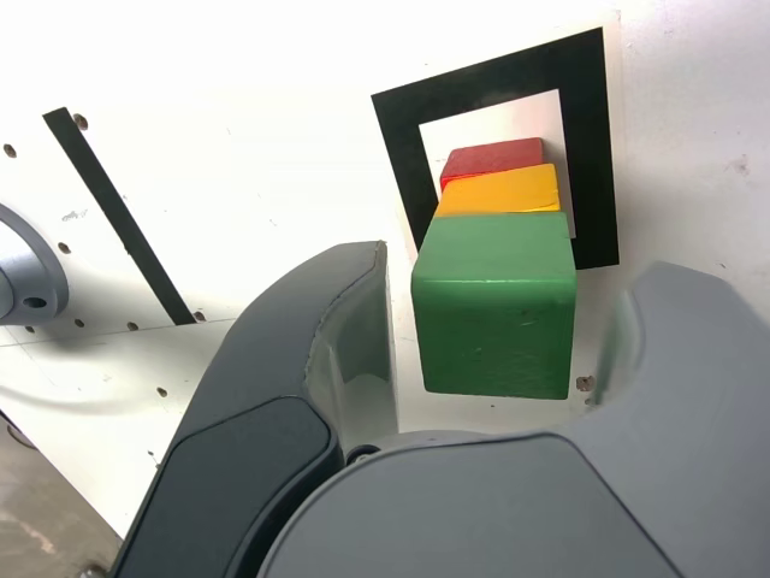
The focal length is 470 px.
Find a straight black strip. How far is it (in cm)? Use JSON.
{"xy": [116, 205], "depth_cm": 28.8}
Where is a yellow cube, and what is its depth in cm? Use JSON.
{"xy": [499, 190], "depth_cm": 16.2}
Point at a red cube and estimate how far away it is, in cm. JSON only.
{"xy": [495, 160], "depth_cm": 19.1}
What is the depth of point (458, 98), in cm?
20.6
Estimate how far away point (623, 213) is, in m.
0.215
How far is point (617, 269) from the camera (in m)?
0.231
